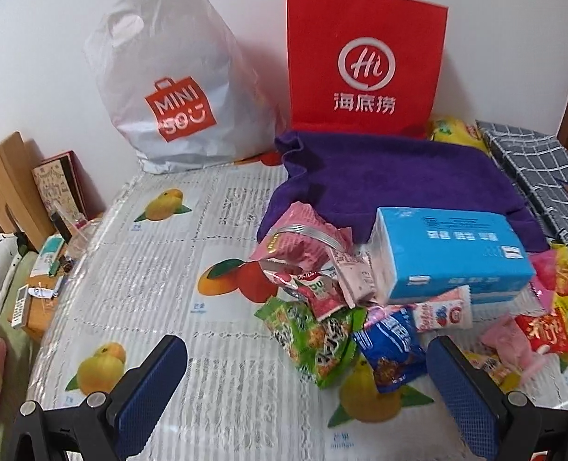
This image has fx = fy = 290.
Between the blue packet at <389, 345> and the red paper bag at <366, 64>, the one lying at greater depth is the red paper bag.
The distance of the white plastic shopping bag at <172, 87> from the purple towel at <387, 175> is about 33.2 cm.
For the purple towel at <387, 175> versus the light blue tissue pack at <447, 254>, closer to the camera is the light blue tissue pack.
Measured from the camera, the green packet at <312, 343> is 19.0 cm away.
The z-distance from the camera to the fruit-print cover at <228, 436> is 16.9 cm.
